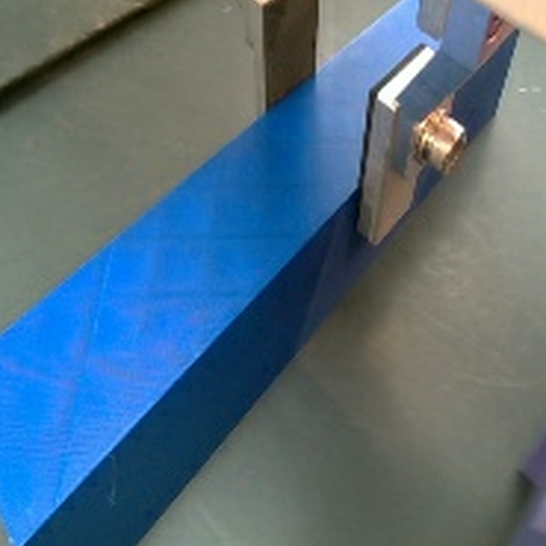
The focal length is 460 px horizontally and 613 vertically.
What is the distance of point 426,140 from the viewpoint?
0.106m

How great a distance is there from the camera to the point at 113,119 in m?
0.205

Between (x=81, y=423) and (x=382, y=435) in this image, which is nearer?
(x=81, y=423)

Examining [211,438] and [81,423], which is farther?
[211,438]

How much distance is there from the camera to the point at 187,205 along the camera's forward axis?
0.405ft

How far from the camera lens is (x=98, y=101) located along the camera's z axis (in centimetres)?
21.2

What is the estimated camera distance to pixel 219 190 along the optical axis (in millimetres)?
126

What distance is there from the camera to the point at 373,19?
9.21 inches

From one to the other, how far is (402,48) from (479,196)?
0.172 ft

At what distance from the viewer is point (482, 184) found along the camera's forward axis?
174 mm

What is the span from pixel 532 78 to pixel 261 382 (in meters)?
0.168

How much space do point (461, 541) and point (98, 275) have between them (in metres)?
0.103

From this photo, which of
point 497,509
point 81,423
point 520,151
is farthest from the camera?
point 520,151

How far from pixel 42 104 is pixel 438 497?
0.662ft

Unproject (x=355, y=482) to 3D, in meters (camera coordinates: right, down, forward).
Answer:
(0.022, 0.042, 0.125)

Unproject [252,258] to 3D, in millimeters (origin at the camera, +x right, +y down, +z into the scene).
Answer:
(-5, -3, 114)

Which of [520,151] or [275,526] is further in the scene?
[520,151]

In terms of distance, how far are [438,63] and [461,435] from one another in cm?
7.7

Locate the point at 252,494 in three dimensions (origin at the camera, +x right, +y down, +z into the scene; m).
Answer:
(-0.005, 0.044, 0.125)

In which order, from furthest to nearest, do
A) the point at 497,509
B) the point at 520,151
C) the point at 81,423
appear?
the point at 520,151 > the point at 497,509 > the point at 81,423

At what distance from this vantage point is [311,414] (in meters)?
0.135

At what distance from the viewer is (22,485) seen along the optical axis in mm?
91
